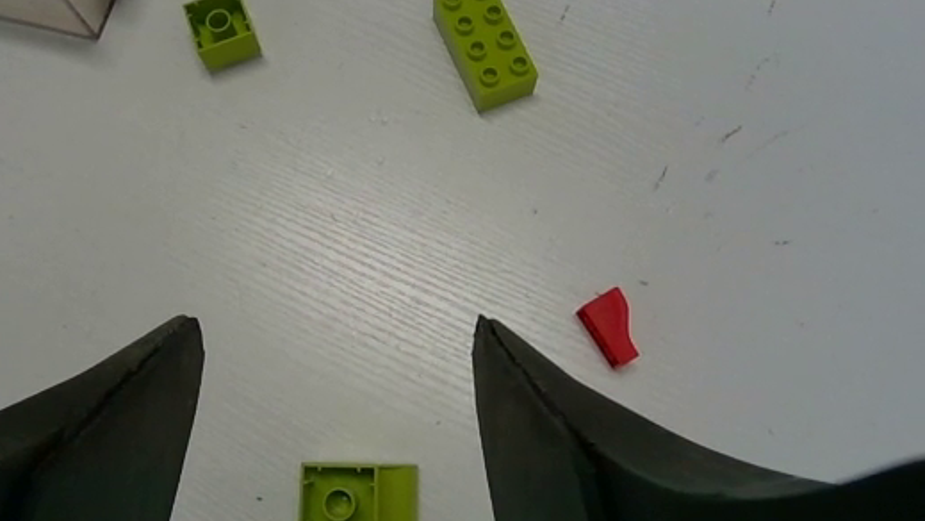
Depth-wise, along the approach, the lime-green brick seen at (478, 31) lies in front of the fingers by 9.2in.
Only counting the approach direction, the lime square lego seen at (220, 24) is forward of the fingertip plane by 10.0in.
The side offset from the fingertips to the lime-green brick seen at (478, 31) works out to 2.5in right.
